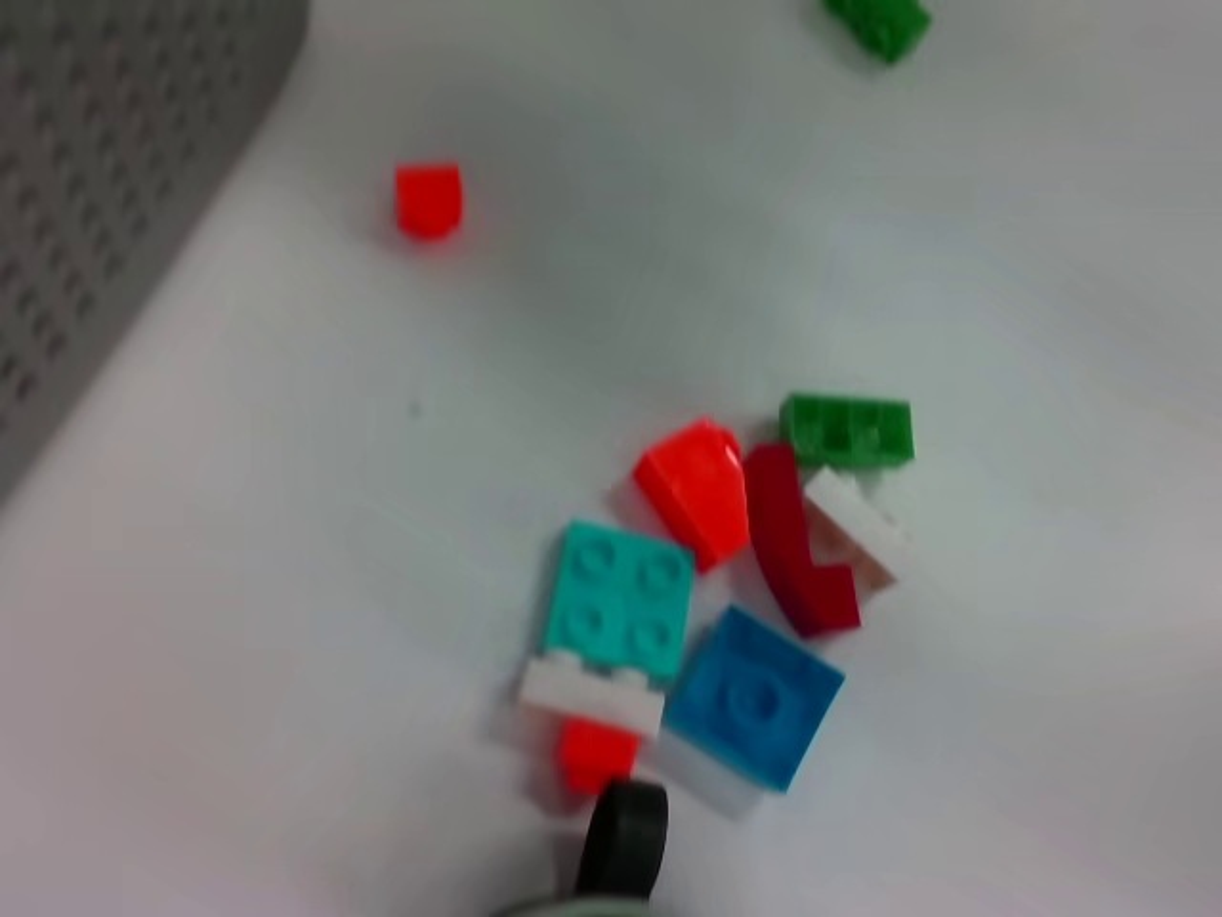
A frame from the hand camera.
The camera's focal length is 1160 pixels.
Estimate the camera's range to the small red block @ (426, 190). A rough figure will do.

Depth: 28 cm.

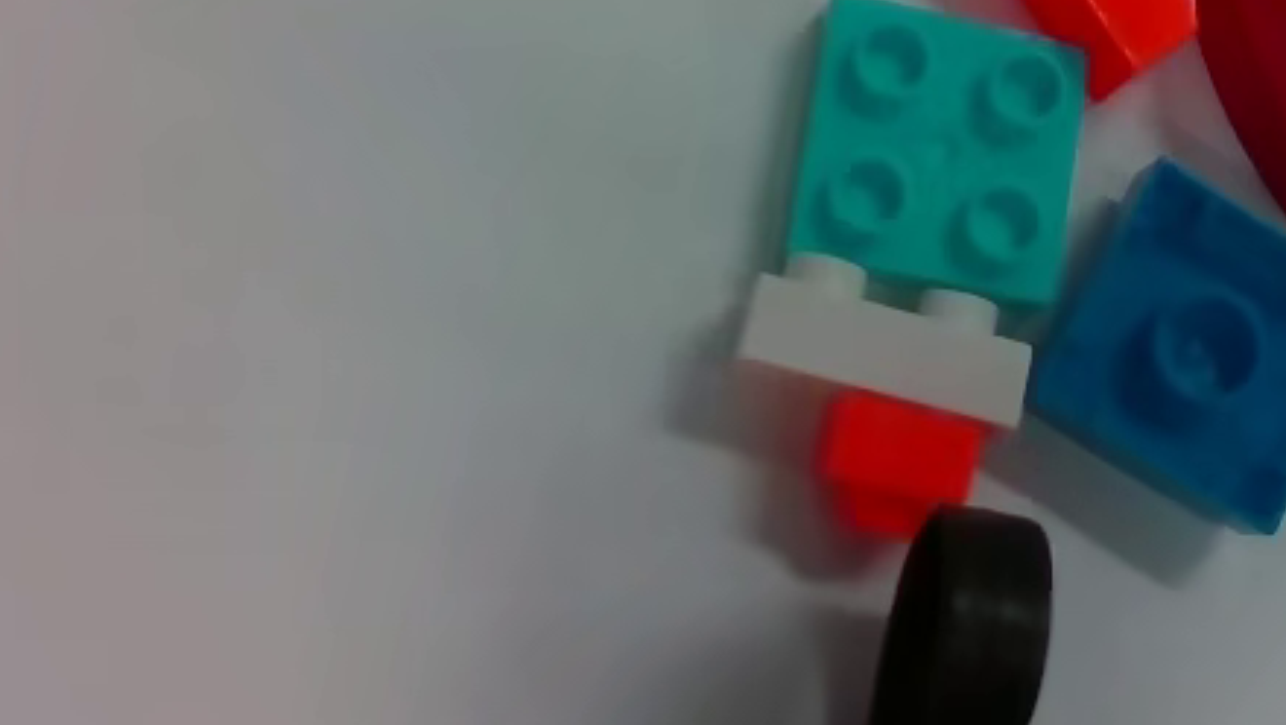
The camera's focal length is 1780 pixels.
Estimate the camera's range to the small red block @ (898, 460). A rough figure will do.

Depth: 19 cm.

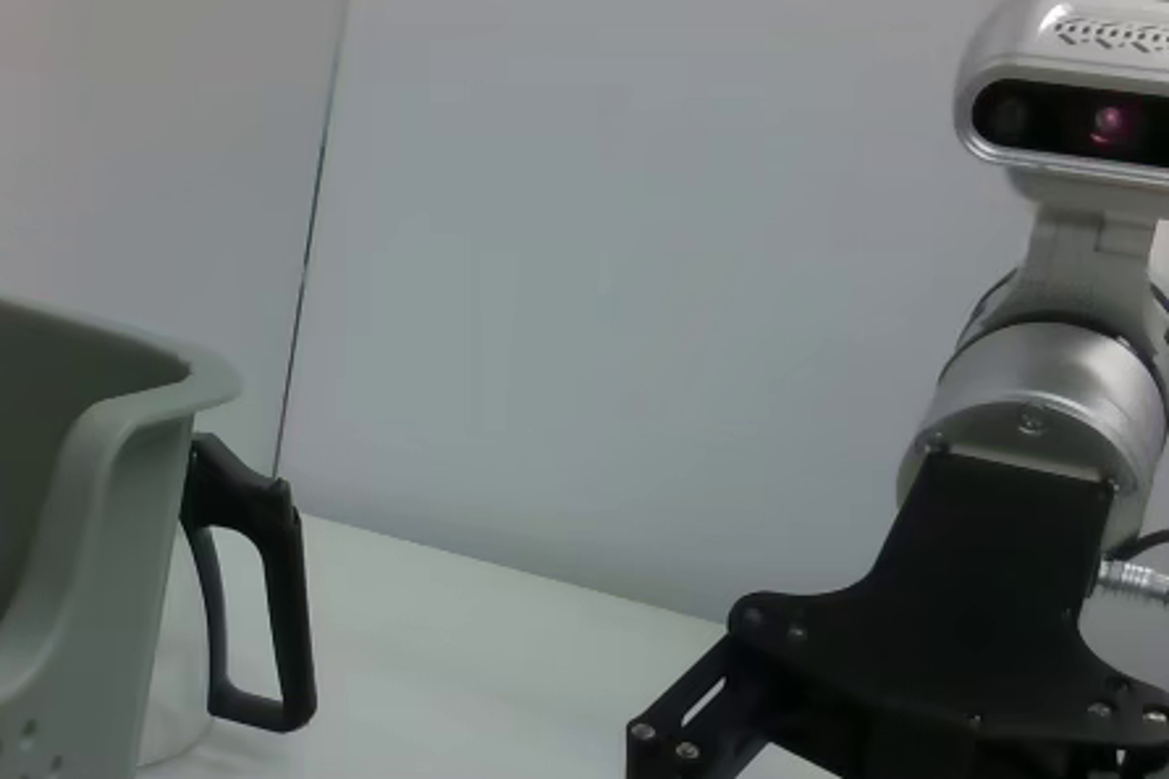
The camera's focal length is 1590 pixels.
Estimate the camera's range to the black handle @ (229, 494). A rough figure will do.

Depth: 56 cm.

